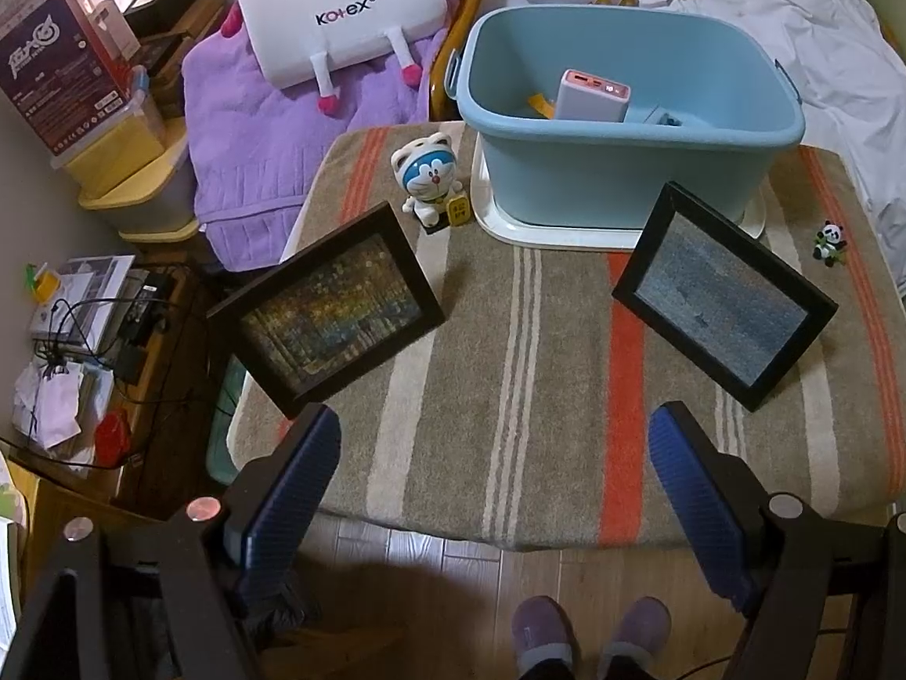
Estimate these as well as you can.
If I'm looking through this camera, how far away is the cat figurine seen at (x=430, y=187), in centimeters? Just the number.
48.0
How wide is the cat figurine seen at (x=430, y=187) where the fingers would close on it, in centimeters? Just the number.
5.6
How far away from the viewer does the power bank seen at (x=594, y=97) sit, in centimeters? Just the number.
44.9
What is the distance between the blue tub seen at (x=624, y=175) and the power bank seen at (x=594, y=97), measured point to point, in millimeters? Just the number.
90
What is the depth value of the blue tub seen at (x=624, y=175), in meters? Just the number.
0.426
